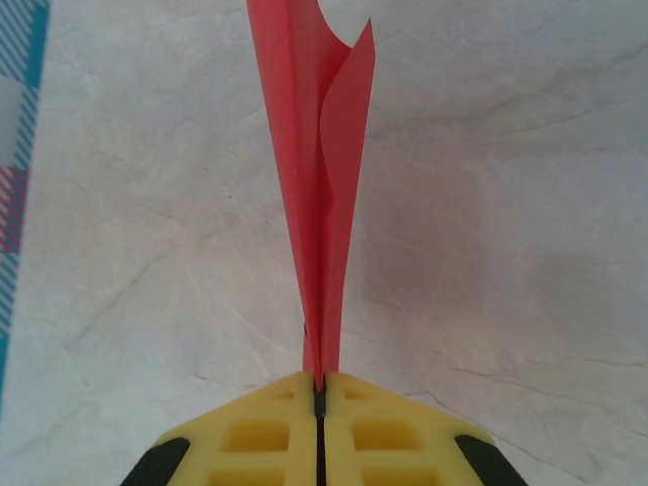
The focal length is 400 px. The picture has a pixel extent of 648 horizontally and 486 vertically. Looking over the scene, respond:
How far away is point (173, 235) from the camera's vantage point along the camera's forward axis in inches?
10.00

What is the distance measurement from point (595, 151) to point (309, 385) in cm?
13.7

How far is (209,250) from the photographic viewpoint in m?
0.238

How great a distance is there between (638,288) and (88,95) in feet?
1.222

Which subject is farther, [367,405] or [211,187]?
[211,187]

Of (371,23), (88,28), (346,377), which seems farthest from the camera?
(88,28)

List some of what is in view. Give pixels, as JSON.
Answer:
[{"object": "paper plane", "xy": [319, 150]}]

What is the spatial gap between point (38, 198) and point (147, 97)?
15.3 cm

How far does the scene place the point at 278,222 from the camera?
0.215 metres

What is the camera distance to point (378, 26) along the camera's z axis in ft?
0.641

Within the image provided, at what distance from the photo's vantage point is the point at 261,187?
8.75 inches

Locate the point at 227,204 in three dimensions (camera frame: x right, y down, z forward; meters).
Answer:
(-0.056, -0.022, 0.233)

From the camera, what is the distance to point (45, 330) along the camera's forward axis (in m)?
0.318

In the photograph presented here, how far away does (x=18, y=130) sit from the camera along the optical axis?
36.5 cm

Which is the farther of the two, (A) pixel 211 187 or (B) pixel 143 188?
(B) pixel 143 188

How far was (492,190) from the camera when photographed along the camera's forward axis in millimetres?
164

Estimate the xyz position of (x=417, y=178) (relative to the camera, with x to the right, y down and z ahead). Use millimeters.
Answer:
(42, -29, 180)

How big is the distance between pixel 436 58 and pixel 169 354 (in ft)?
0.728
